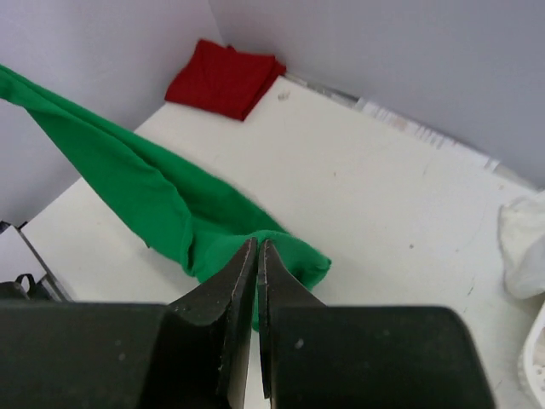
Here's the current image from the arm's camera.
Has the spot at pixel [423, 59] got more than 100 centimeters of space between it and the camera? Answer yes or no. no
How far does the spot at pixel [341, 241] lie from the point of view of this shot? I'd say 61.3 centimeters.
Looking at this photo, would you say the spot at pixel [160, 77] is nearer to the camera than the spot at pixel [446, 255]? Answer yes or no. no
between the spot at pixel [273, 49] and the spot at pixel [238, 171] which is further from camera The spot at pixel [273, 49] is further away.
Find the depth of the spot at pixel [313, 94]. Its depth is about 81.1 centimeters.
